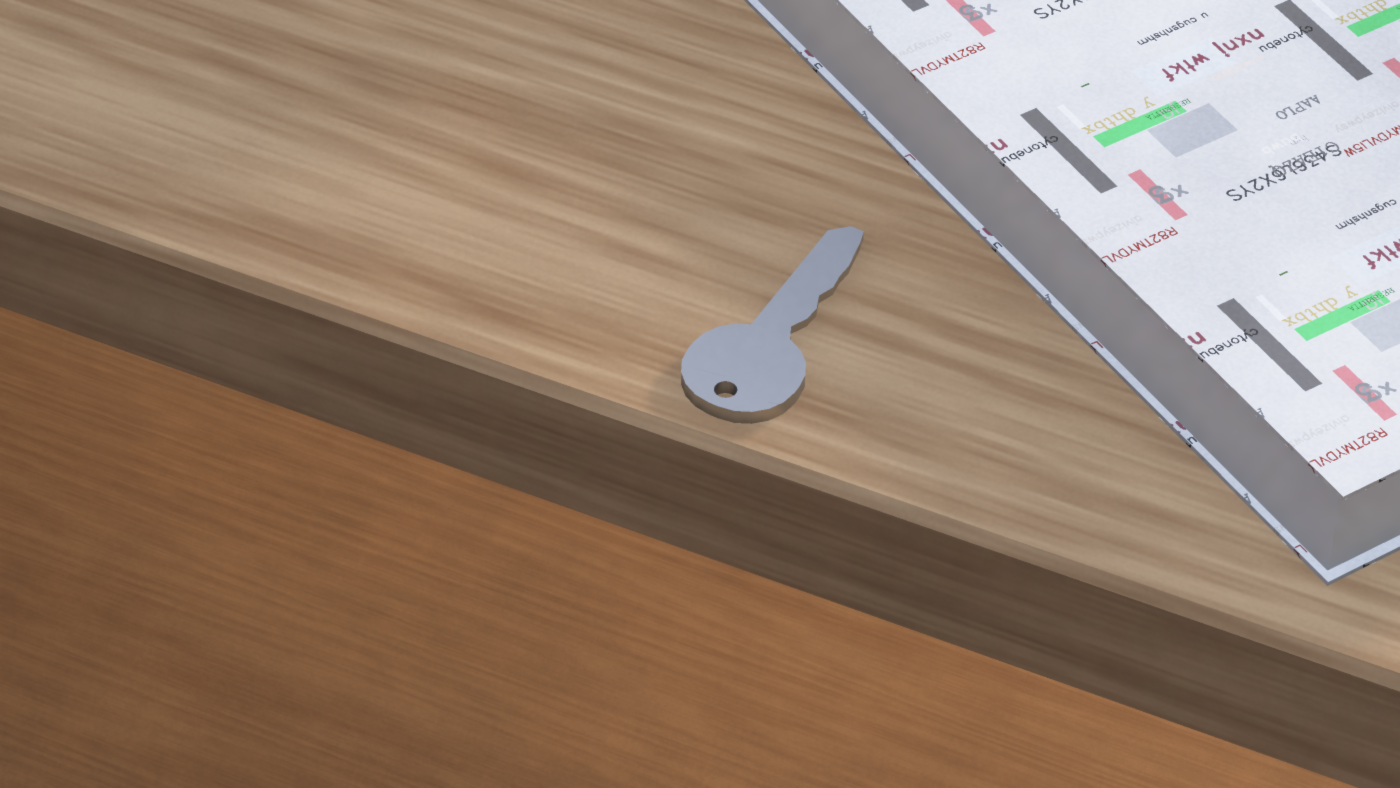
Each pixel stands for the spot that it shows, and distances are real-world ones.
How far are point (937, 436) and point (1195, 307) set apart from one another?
0.159 feet

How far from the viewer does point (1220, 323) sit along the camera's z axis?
0.76 meters

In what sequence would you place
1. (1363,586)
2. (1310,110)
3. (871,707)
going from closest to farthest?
(1363,586) → (1310,110) → (871,707)

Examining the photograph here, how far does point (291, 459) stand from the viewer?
182.2cm

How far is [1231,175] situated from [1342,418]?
0.198 feet

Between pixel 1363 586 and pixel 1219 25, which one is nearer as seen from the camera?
pixel 1363 586

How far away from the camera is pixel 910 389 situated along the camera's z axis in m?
0.77

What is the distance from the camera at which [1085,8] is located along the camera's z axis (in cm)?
81.2

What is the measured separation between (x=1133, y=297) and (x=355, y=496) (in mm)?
1067

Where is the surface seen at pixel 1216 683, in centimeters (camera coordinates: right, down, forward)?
(8.5, 4.8, 74.7)

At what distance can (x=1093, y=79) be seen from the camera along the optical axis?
798 mm

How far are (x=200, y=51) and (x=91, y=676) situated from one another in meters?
0.93

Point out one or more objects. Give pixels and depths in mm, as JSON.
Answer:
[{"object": "key", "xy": [766, 343], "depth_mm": 776}]

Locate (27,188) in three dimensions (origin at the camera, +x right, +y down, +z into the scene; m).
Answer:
(-0.120, -0.037, 0.803)

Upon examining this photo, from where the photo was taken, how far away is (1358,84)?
0.80m

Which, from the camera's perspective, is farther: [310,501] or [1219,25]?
[310,501]

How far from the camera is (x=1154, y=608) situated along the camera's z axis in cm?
74.2

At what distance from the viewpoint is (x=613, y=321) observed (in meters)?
0.78
